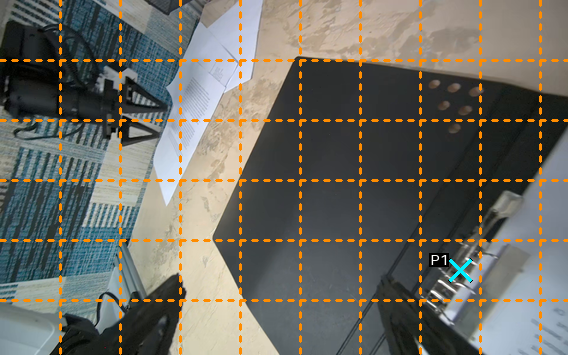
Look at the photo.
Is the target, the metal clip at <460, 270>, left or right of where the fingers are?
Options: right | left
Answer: right
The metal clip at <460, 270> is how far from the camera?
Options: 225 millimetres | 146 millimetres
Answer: 146 millimetres
